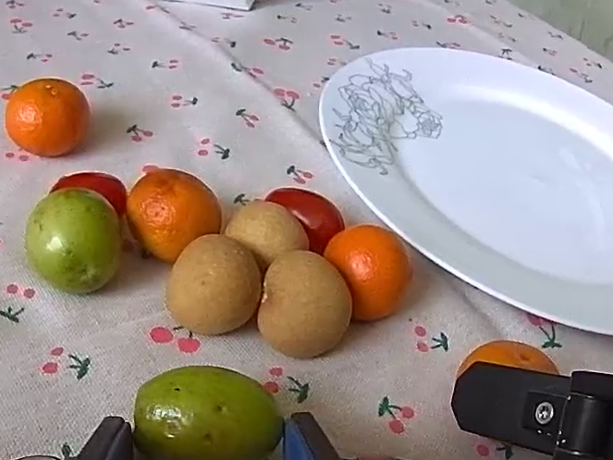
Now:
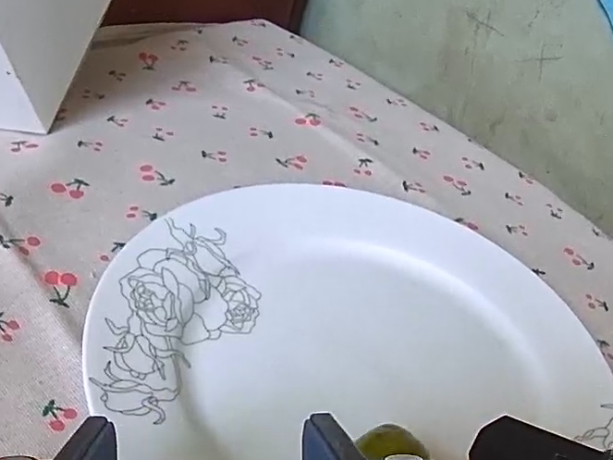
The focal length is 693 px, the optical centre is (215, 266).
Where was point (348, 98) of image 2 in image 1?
[487, 9]
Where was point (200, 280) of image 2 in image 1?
[396, 100]
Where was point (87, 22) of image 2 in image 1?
out of view
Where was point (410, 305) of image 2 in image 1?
[554, 140]
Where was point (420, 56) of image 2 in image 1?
out of view
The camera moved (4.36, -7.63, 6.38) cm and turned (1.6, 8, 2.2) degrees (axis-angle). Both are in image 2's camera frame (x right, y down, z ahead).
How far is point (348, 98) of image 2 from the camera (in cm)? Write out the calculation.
Match in image 1: (487, 9)
Lens distortion: too large to triangulate
Estimated depth ~ 42.5 cm
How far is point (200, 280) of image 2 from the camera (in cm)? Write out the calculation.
Match in image 1: (396, 100)
Lens distortion: too large to triangulate
Estimated depth ~ 25.8 cm
